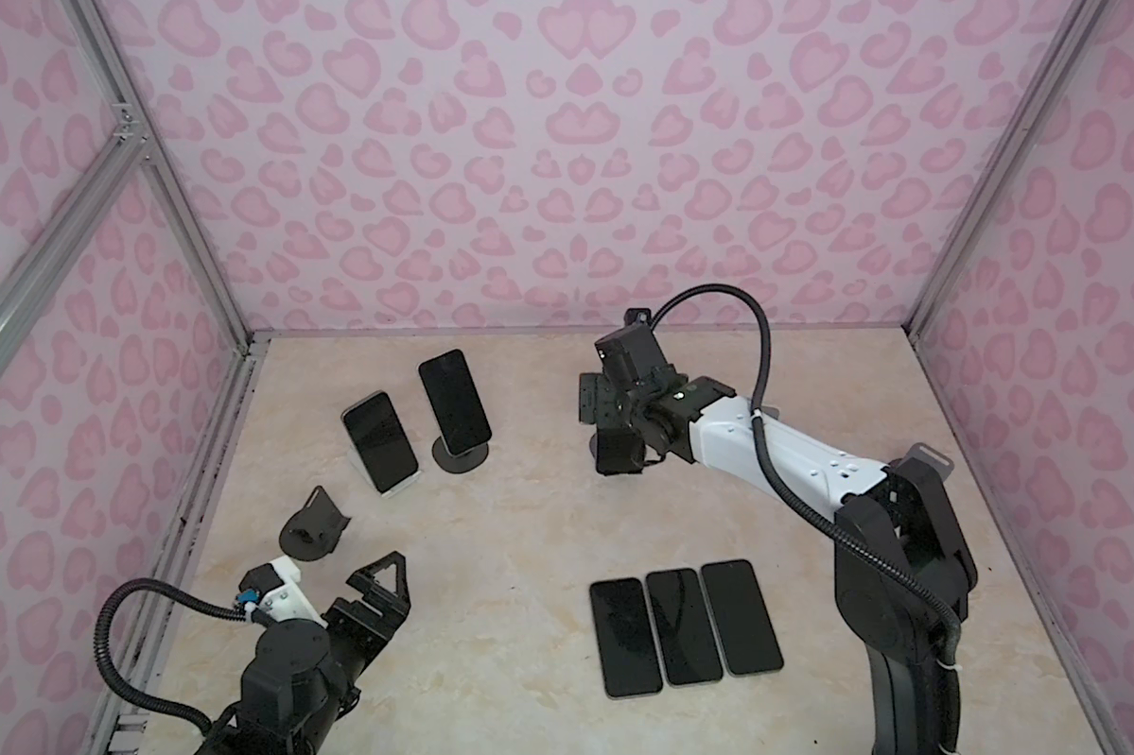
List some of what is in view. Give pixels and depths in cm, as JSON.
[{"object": "silver smartphone on round stand", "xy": [456, 404], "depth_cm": 98.7}, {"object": "dark round front phone stand", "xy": [313, 533], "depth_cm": 92.2}, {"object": "dark round stand", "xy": [456, 462], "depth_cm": 105.0}]
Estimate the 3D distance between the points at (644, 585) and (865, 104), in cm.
71.7
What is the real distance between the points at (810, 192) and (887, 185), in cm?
11.2
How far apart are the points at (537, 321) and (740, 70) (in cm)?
51.2
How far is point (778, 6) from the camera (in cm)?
87.6
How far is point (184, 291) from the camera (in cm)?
109.7
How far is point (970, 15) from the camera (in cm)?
87.7
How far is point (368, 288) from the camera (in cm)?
118.7
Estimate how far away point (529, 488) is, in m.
1.03
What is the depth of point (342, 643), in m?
0.66
